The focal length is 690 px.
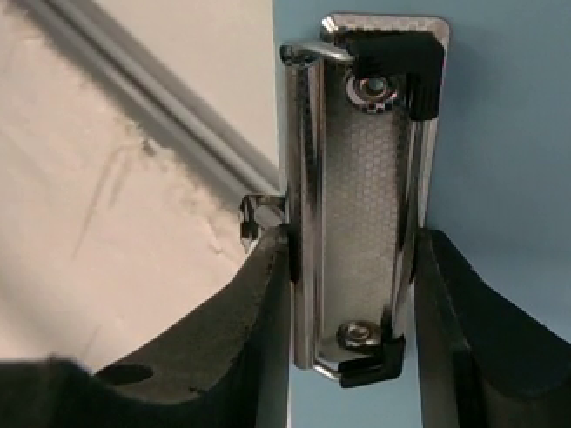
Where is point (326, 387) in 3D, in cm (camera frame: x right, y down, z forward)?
(1.1, 4.3, 17.8)

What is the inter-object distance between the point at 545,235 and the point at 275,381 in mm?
76

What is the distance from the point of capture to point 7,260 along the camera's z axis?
51.8cm

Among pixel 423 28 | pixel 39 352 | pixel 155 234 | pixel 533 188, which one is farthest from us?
pixel 39 352

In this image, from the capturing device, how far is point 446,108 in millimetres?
127

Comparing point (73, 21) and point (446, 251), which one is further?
point (73, 21)

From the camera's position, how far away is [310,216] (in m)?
0.14

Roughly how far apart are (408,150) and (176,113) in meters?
0.24

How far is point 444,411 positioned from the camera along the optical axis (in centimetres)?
8.6

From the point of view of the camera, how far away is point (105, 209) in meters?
0.42

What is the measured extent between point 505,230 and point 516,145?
0.02 metres

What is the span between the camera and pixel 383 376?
165 mm

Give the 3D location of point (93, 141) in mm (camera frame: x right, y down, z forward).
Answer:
(-106, -41, 394)

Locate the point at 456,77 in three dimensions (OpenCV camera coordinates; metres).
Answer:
(0.032, -0.025, 0.123)

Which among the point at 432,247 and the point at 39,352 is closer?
the point at 432,247

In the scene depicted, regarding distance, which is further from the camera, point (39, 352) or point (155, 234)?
point (39, 352)

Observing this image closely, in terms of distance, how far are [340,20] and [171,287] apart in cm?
32.5

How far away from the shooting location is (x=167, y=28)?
1.085 ft

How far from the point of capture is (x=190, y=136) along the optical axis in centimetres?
35.7

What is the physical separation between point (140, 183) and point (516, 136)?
0.943ft

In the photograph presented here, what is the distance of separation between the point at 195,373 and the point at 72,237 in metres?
0.40

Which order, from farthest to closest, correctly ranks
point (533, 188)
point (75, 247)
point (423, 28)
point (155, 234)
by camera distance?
point (75, 247)
point (155, 234)
point (533, 188)
point (423, 28)

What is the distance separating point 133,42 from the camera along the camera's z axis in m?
0.35
